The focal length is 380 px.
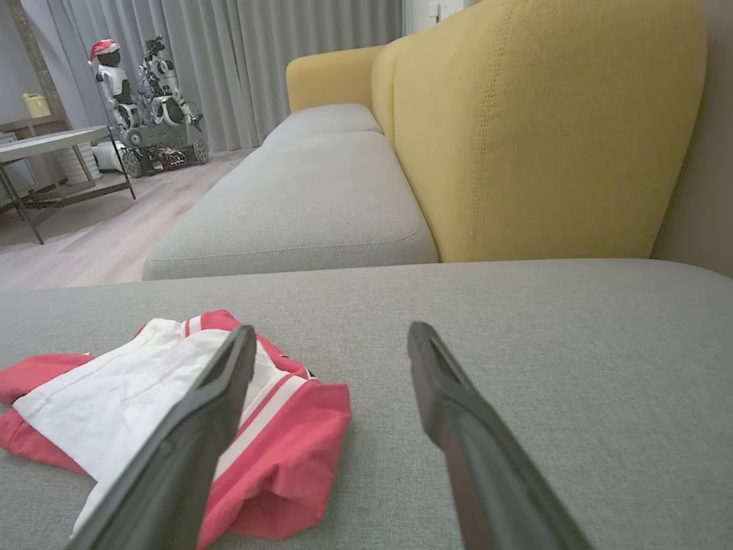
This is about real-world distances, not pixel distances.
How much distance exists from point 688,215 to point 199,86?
3826 mm

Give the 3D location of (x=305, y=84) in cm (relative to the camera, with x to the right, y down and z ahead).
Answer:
(-43.8, -135.2, 274.7)

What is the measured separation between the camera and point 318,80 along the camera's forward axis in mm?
2713

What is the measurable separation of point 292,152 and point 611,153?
0.91 metres

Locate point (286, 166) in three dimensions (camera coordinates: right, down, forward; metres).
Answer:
(-0.222, -0.300, 1.049)

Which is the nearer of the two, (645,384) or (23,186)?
(645,384)

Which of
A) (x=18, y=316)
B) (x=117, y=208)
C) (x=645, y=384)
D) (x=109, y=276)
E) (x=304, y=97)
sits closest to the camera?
(x=645, y=384)

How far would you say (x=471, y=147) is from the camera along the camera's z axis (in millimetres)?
572

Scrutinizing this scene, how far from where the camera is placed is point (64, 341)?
0.37 m

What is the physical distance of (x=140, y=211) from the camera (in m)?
2.13

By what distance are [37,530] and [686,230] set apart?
31.35 inches

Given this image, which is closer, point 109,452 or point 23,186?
point 109,452

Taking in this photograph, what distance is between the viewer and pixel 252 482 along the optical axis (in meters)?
0.19

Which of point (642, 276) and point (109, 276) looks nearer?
point (642, 276)

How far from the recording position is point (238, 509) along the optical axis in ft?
0.60

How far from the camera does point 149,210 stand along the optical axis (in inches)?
84.27

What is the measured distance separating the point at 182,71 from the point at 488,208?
3.76m

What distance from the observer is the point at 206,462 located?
68 mm

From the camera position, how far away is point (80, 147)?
9.133 feet

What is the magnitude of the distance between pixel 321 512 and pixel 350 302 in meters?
0.24

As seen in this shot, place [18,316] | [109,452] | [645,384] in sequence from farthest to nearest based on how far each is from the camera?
[18,316], [645,384], [109,452]

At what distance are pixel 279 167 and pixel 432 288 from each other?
753mm

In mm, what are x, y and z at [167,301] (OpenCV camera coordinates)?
(-245, 32, 440)
